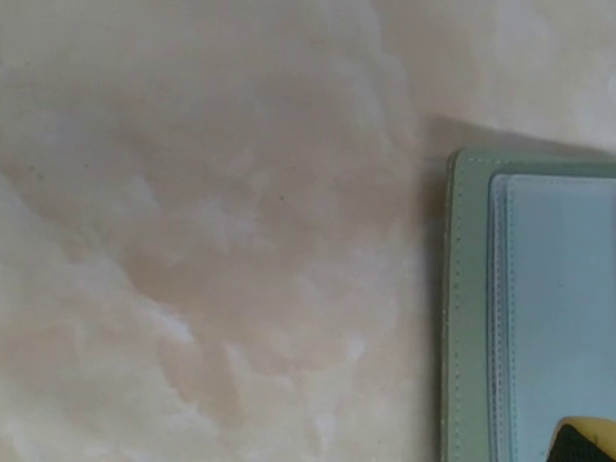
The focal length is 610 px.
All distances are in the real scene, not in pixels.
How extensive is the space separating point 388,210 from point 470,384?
0.05 m

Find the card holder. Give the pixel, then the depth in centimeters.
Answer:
(578, 313), 17.0 centimeters

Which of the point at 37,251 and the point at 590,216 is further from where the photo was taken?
the point at 590,216

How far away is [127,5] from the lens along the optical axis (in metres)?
0.15

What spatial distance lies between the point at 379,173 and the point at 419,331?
45 millimetres

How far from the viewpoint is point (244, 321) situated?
15.8cm

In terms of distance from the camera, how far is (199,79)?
0.16m

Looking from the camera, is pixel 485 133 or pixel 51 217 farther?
pixel 485 133

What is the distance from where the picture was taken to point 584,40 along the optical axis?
19.0 centimetres

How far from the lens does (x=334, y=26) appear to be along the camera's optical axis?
167 mm

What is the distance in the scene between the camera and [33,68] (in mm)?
144

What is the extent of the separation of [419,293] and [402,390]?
2.7 cm

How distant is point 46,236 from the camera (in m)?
0.14

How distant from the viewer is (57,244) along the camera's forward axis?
0.475 feet

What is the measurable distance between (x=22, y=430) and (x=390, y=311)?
100mm

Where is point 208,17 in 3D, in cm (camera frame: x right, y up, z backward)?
(-2.6, 5.6, -15.7)

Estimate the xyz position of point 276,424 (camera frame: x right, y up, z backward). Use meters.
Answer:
(-0.009, -0.051, -0.160)

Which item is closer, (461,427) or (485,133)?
(461,427)
